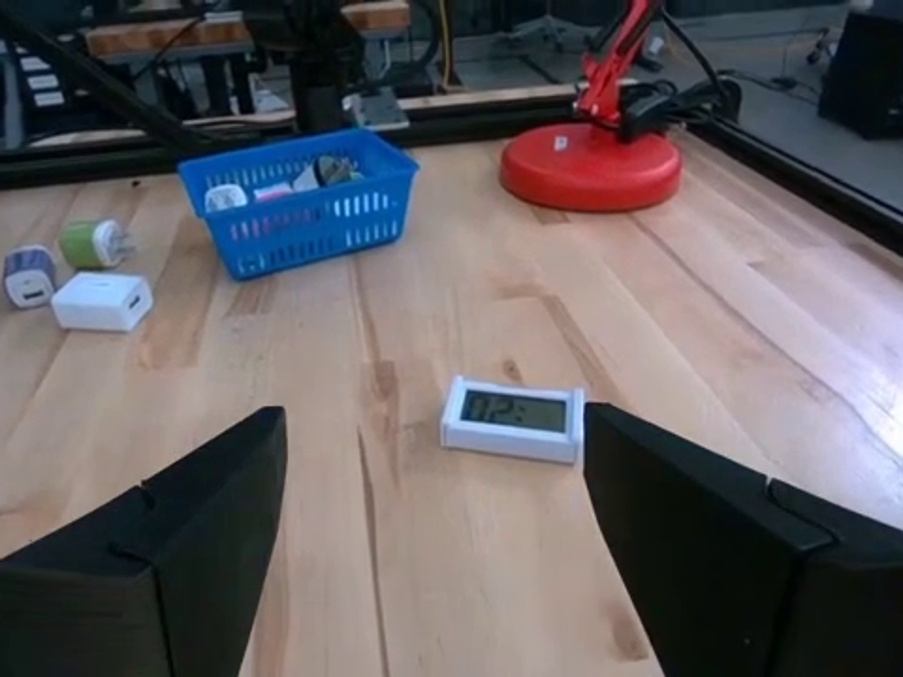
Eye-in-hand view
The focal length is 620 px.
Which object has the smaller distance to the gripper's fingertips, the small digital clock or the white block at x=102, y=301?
small digital clock
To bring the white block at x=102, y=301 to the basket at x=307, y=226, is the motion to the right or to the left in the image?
right
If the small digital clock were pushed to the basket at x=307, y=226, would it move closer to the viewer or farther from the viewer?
farther
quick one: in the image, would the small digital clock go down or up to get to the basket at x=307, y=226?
up
